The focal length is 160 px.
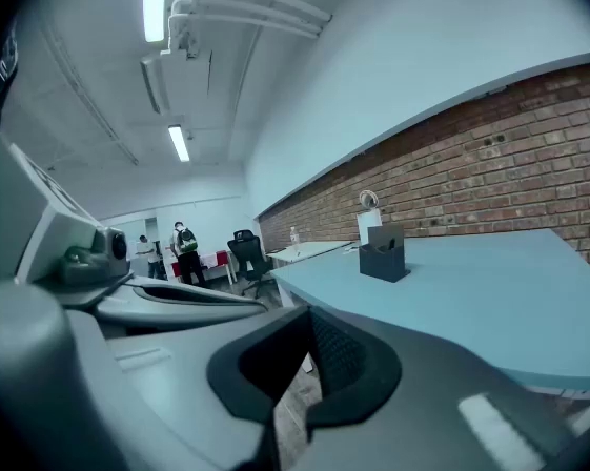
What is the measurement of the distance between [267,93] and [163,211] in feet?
11.535

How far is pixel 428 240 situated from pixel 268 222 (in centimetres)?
299.9

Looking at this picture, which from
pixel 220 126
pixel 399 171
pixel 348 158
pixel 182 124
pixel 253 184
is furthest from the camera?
pixel 253 184

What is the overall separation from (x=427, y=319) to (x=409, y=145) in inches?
36.94

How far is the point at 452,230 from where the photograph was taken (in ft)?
1.967

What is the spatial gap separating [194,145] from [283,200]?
8.141 feet

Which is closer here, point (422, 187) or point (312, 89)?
point (422, 187)

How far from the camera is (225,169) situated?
3951 mm

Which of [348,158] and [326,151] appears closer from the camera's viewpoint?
[348,158]

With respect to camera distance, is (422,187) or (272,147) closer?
(422,187)

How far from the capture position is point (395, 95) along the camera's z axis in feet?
1.895

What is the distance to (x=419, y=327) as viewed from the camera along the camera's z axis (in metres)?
0.207

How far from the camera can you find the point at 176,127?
1.880 m

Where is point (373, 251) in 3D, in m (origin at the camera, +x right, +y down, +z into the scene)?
(0.247, 0.053, 0.462)

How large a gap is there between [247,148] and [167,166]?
2.177m

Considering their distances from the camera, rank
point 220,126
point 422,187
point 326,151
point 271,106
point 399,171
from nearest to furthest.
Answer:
point 422,187
point 399,171
point 326,151
point 271,106
point 220,126

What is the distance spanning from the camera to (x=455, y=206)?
56.4 centimetres

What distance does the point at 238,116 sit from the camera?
2315 millimetres

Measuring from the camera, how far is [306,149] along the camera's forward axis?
56.41 inches

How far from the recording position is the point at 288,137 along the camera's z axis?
1688 mm

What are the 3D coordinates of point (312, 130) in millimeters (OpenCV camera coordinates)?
(150, -958, 1284)

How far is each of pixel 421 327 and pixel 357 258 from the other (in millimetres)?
551

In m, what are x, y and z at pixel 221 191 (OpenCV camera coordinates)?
(-1.930, -1.122, 3.904)
